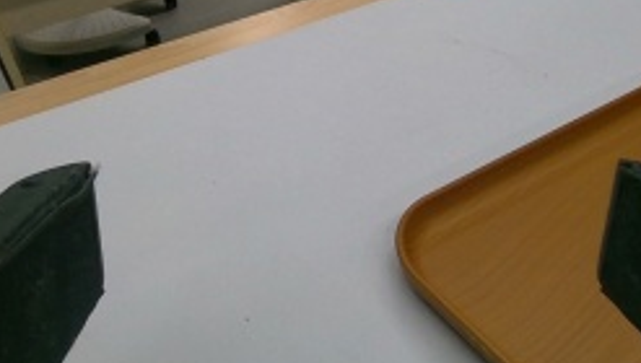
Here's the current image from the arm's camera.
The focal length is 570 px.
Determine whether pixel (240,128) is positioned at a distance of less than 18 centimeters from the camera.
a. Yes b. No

b. No

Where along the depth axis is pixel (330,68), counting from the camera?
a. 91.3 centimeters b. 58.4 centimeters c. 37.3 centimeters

c. 37.3 centimeters

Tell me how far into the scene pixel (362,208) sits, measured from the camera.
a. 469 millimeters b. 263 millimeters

b. 263 millimeters

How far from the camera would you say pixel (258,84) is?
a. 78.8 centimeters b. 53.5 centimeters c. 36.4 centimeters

c. 36.4 centimeters

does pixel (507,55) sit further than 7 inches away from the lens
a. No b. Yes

b. Yes

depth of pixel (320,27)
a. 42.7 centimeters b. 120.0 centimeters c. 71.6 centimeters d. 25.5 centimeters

a. 42.7 centimeters

